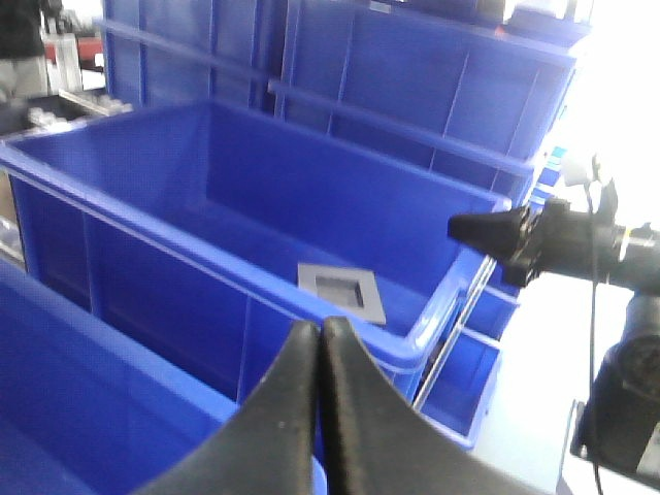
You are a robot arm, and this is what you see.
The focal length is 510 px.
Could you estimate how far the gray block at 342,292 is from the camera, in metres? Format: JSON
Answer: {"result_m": 0.598}
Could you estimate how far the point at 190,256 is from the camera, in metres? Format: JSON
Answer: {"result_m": 0.432}
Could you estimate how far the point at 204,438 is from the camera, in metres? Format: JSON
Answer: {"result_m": 0.320}
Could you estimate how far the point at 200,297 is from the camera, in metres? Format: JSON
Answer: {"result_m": 0.457}
